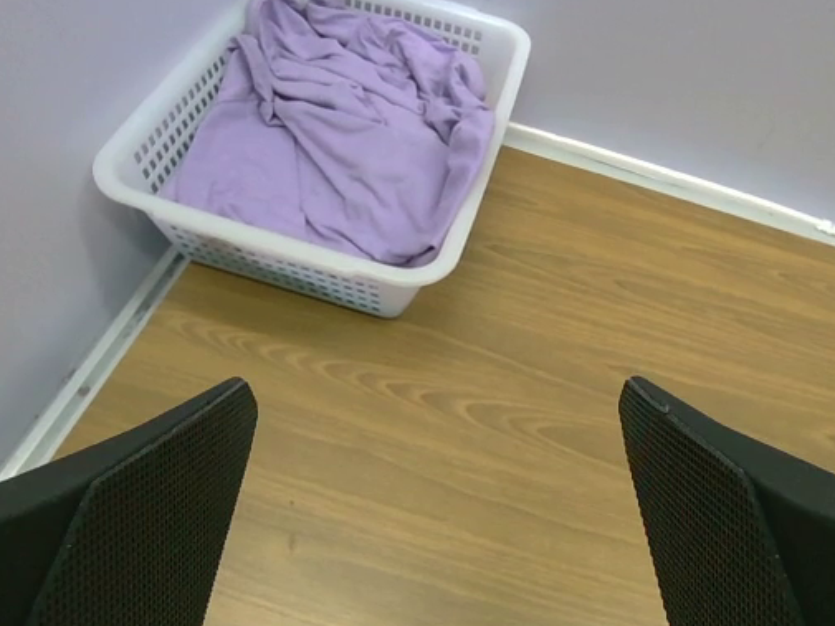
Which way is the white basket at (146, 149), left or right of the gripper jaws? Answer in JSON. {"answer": "left"}
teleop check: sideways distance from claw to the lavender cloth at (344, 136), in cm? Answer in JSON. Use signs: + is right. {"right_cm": -8.9}
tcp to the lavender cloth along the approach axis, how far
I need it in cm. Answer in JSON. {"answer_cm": 37.0}
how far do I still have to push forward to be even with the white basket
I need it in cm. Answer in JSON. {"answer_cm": 31.7}
